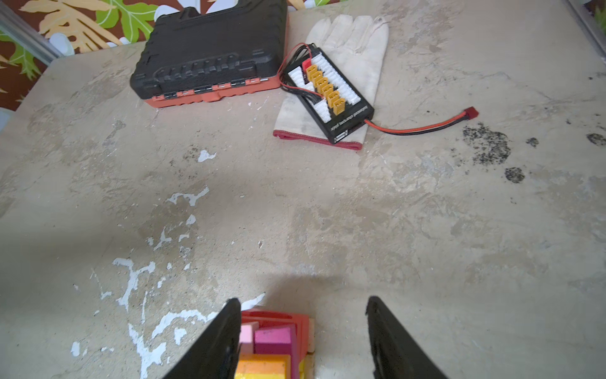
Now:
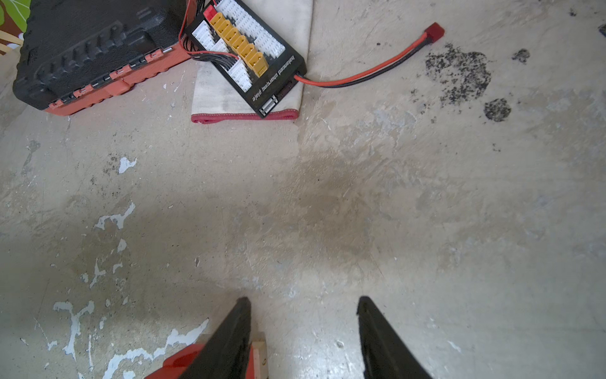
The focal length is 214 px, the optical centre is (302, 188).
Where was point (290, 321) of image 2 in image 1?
[339, 305]
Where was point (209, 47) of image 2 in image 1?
[300, 85]
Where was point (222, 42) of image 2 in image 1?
[311, 84]
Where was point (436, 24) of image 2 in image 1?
[472, 107]
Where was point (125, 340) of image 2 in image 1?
[181, 300]
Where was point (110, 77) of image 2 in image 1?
[211, 88]
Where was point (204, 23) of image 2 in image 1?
[298, 68]
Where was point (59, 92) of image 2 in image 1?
[166, 90]
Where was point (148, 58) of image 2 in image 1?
[247, 81]
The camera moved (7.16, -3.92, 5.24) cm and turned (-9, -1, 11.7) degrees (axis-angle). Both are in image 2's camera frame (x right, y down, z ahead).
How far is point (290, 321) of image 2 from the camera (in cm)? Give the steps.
In image 1: (339, 305)
Lens distortion: small, but non-square pixels can throw off triangulation
Estimated depth ≈ 18.4 cm
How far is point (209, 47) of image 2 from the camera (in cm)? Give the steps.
In image 1: (300, 85)
Lens distortion: small, but non-square pixels can throw off triangulation
Estimated depth ≈ 23.4 cm
